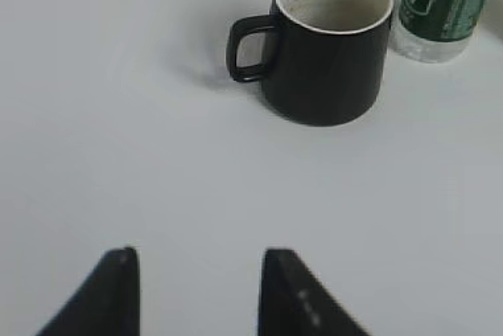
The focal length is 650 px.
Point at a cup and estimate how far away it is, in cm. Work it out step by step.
Location: (317, 72)
Endpoints: (232, 26), (384, 55)
Apparent size = √((384 − 232)² + (55 − 26)²) = 155 px
True size ≈ 10.6 cm
Distance from the camera = focal length × true size / apparent size = 650 × 10.6 / 155 = 44.5 cm
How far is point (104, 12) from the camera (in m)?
0.57
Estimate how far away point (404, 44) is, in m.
0.52
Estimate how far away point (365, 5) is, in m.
0.47
